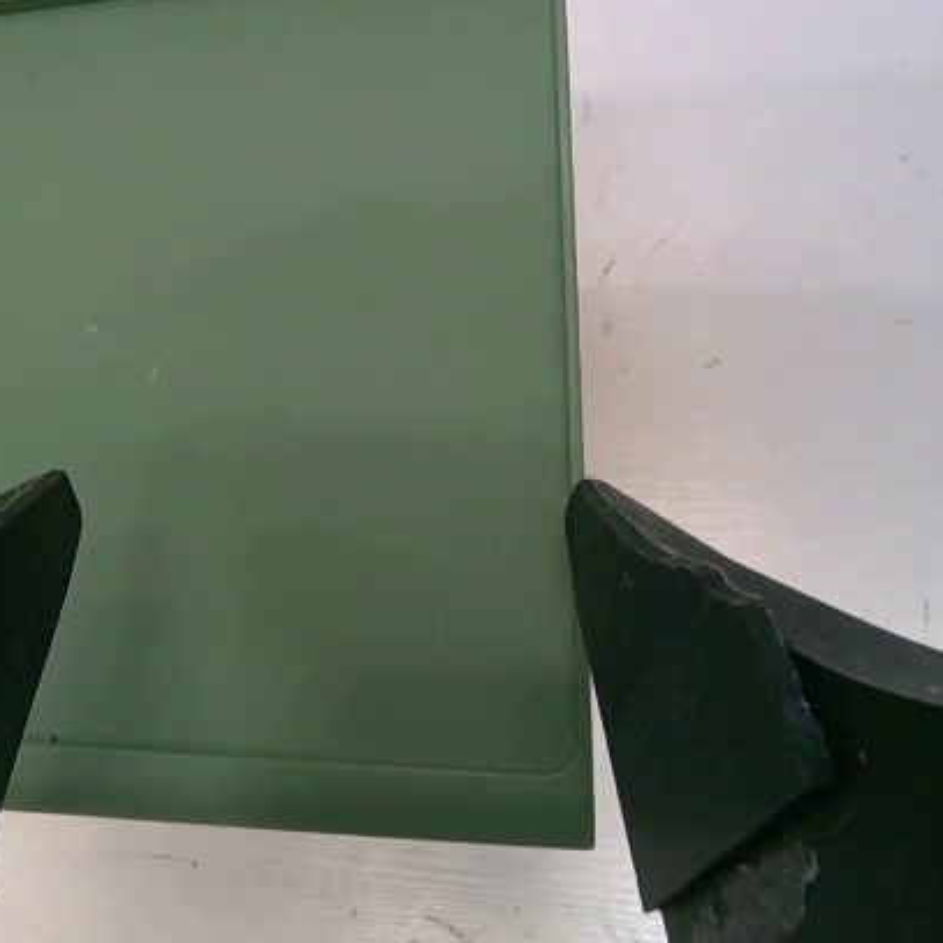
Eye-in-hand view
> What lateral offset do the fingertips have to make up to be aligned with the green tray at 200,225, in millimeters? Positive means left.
26
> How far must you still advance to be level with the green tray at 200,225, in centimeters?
6.4
